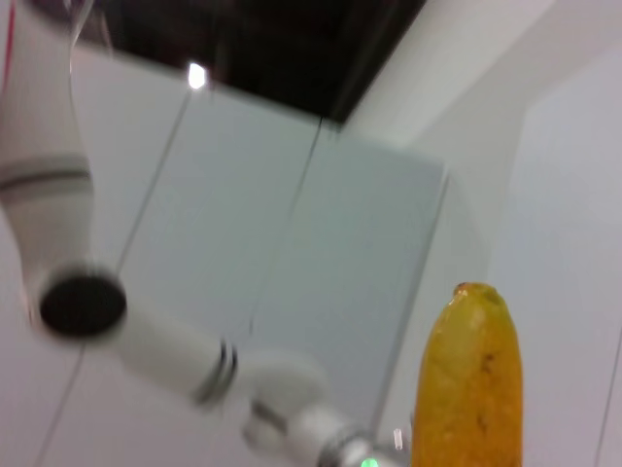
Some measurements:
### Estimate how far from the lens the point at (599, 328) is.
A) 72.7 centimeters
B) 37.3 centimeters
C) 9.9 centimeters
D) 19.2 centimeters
A)

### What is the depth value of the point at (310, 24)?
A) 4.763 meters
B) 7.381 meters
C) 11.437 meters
A)

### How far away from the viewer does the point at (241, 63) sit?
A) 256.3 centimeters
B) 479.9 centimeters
B)

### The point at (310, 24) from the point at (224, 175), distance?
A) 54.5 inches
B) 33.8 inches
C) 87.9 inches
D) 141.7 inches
D)

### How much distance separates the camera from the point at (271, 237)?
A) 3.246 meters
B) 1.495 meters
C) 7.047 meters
B)

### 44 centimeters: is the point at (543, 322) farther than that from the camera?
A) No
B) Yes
B)

